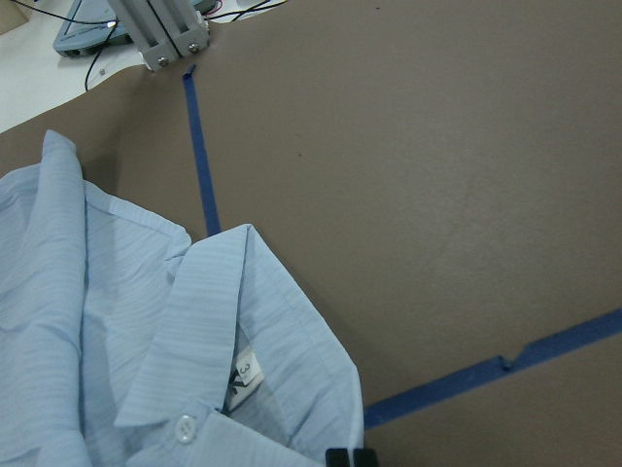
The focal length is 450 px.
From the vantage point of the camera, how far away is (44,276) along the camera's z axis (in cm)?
29.7

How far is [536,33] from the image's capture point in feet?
1.071

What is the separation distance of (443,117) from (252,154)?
0.141 meters

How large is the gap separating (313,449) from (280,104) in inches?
10.33

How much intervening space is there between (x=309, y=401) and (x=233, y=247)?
10.7cm

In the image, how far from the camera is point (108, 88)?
0.460 m

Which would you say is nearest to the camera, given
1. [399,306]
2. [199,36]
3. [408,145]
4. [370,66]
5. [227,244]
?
[399,306]

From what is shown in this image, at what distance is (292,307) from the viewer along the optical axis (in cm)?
24.4

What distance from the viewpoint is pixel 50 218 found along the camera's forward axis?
0.324 m

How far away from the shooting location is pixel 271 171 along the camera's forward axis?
326 millimetres

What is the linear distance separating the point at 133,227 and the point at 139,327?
0.278ft

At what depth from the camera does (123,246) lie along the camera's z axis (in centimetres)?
32.3

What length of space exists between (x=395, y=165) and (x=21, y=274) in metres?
0.268

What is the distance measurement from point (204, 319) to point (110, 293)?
0.301 ft

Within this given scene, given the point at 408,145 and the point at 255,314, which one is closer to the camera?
the point at 255,314

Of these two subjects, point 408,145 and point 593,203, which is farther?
point 408,145

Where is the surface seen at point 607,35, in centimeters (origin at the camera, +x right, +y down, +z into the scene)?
(20.2, -13.4, 30.5)

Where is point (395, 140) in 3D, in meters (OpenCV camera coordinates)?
(0.057, -0.063, 0.308)

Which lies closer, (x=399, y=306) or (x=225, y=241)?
(x=399, y=306)

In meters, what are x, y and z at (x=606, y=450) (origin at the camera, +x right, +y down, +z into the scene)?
(0.116, 0.086, 0.176)

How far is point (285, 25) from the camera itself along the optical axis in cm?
43.1

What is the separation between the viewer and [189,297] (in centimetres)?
26.1

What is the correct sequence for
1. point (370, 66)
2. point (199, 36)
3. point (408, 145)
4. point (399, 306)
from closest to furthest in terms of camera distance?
point (399, 306) < point (408, 145) < point (370, 66) < point (199, 36)
